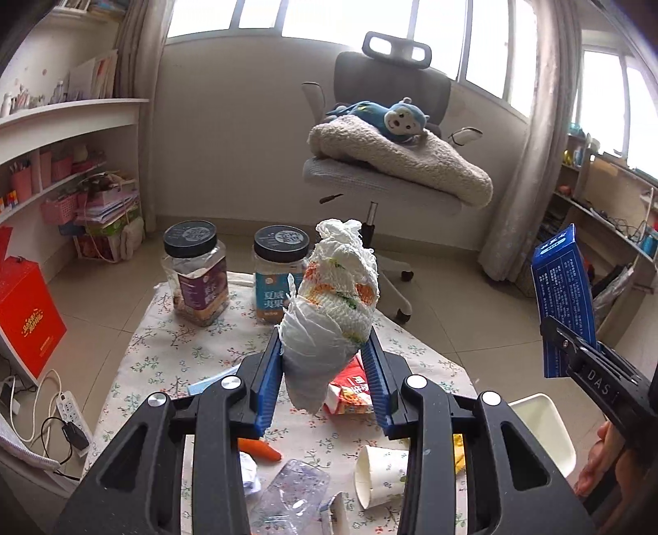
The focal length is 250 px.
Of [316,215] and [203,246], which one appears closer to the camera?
[203,246]

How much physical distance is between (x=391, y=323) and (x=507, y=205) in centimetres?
120.7

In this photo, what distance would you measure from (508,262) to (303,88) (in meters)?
1.391

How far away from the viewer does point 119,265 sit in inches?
35.67

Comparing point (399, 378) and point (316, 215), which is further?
point (316, 215)

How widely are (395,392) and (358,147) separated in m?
0.639

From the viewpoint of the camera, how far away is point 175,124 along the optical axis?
3.051 ft

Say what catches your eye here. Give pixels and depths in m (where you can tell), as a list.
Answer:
- crushed clear bottle (292, 490)
- floral tablecloth (173, 350): 0.362 m
- red snack wrapper (354, 391): 0.326 m
- paper cup (383, 473): 0.212 m

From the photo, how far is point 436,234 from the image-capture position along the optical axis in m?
1.425

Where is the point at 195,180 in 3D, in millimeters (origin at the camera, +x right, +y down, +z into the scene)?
(-656, -468, 1116)

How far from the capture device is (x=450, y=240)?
1.453 meters

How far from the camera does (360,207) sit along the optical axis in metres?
1.311

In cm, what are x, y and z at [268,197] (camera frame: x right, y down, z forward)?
(-28.2, -38.0, 122.9)

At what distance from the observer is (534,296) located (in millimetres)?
1280

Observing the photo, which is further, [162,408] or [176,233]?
[176,233]

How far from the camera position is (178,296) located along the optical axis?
0.396 m

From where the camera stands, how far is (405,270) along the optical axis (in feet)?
3.780

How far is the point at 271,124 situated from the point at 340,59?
17.51 inches
